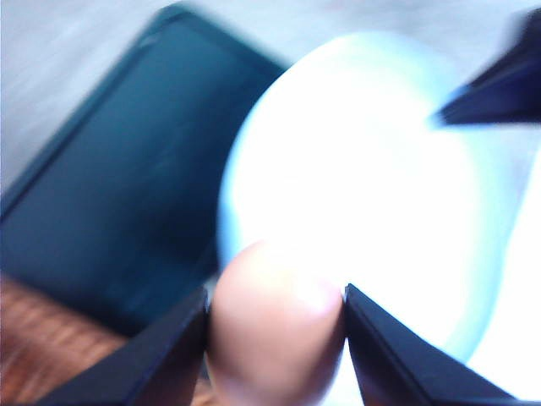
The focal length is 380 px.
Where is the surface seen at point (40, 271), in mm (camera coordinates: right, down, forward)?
(-178, 51, 285)

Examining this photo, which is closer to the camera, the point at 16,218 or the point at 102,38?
the point at 16,218

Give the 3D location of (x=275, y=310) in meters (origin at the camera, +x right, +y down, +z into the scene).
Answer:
(-0.001, 0.030, 0.105)

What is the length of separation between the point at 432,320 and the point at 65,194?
0.917 ft

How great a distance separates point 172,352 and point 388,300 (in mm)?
164

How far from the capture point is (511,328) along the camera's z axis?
339mm

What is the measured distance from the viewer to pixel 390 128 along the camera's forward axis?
232 mm

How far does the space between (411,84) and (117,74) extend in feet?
0.804

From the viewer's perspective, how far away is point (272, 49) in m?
0.370

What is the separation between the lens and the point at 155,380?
7.9cm

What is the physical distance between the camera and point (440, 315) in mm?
232

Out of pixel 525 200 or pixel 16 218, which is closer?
pixel 16 218

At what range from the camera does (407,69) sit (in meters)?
0.238

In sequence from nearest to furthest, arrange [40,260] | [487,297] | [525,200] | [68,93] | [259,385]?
[259,385] < [487,297] < [40,260] < [68,93] < [525,200]

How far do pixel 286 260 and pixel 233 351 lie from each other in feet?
0.094

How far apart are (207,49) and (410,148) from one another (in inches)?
8.51

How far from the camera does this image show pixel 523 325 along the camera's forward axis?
0.342 m

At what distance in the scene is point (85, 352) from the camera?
0.225 metres

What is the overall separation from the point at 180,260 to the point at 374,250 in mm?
154

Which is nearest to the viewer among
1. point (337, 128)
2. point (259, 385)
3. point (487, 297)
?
point (259, 385)

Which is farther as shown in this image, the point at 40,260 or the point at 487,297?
the point at 40,260

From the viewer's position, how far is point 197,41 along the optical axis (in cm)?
35.6

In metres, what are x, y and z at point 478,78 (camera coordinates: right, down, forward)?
(0.110, -0.069, 0.216)
